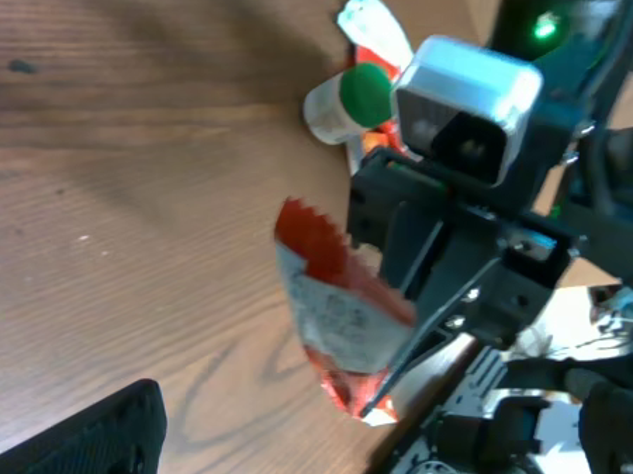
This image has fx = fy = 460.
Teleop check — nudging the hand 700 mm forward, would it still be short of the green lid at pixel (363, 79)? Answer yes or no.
No
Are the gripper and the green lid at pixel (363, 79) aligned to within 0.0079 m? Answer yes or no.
No
